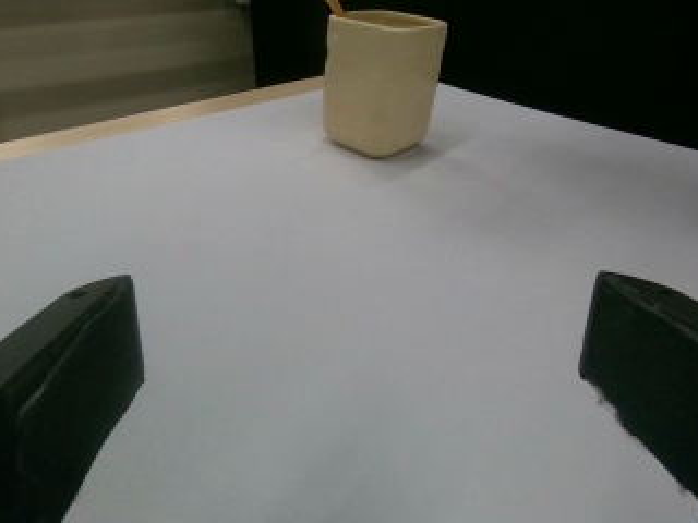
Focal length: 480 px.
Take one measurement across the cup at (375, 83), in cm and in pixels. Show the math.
Actual span ≈ 9.6 cm
Edge pixels: (326, 79), (434, 88)
Apparent span = √((434 − 326)² + (88 − 79)²) = 108 px
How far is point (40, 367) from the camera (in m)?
0.061
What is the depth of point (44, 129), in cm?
138.8
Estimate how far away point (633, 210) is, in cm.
37.7
